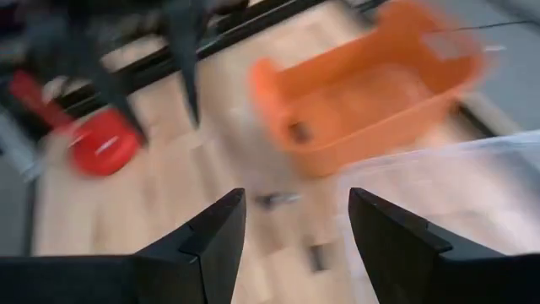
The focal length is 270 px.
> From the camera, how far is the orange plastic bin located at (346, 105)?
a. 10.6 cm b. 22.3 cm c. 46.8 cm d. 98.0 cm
c
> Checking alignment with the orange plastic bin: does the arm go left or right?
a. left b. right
b
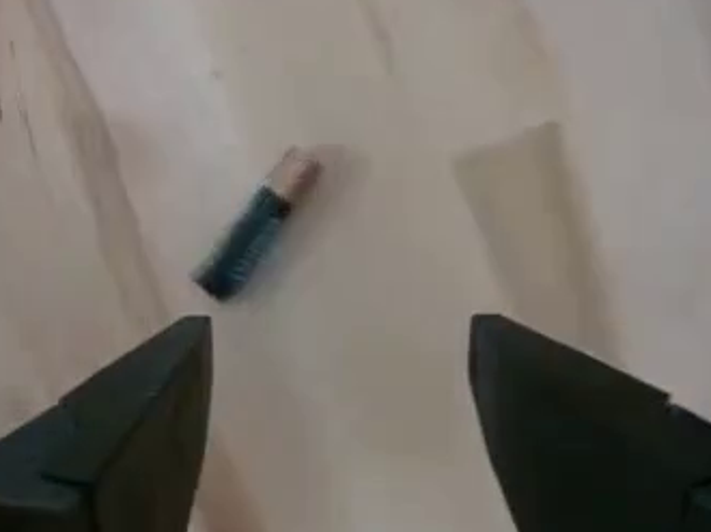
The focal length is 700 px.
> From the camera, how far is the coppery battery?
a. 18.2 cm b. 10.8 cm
a
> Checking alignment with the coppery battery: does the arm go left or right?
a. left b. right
a
